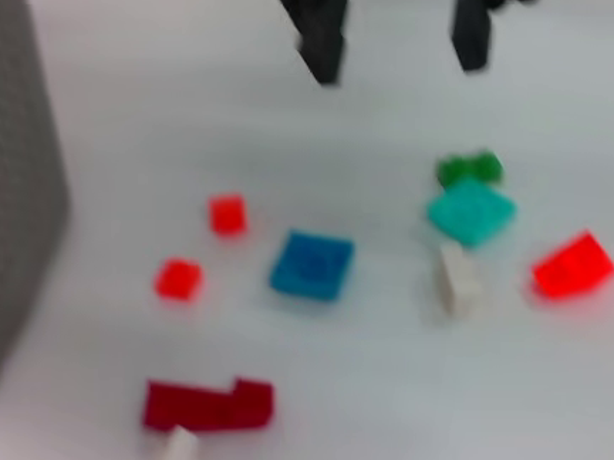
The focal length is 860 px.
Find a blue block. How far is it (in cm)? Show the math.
Pixel: (311, 264)
Opposite edges: (277, 259), (345, 273)
Size in pixels = √((345 − 277)² + (273 − 259)²) = 69 px
True size ≈ 3.2 cm
Depth = focal length × true size ÷ size in pixels = 860 × 3.2 ÷ 69 = 39.9 cm
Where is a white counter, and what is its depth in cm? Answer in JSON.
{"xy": [606, 453], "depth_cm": 32.9}
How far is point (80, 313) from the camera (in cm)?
37.8
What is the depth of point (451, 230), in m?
0.419
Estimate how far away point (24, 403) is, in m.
0.341
